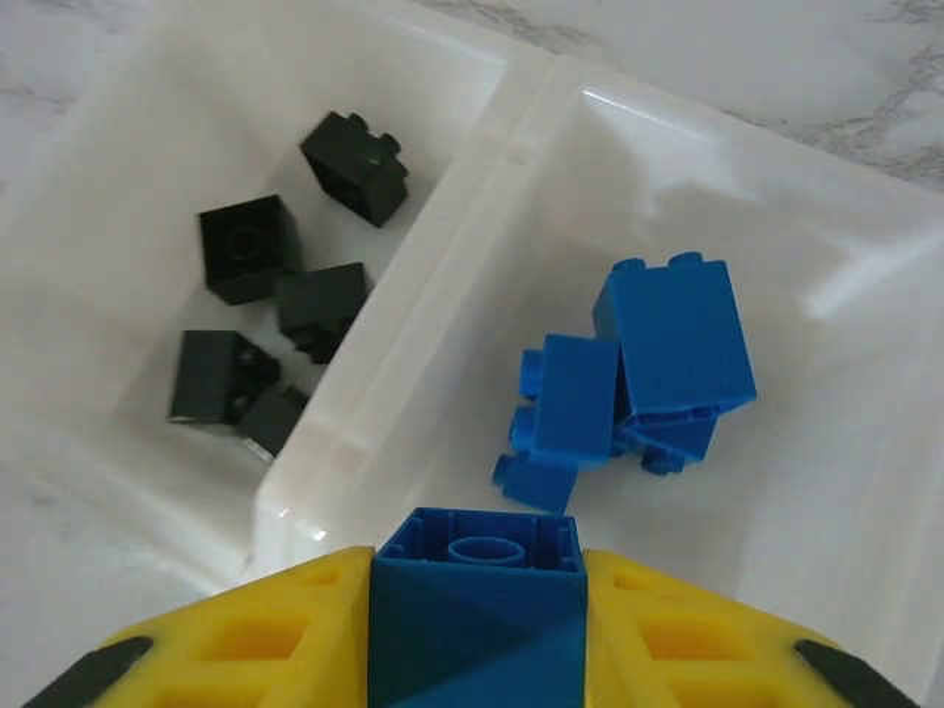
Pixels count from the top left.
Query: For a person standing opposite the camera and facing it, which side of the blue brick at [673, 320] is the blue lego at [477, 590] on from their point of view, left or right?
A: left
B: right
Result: B
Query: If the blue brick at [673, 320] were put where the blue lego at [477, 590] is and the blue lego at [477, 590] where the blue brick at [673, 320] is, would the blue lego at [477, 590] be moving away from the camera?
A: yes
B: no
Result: A
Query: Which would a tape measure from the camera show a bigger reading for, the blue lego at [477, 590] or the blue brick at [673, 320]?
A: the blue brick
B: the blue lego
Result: A
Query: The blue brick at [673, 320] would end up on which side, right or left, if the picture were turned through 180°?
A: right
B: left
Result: B
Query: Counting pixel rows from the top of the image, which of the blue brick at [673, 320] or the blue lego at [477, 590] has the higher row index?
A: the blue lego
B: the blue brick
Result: A
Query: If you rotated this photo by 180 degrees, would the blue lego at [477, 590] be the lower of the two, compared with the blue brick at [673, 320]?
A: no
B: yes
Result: A
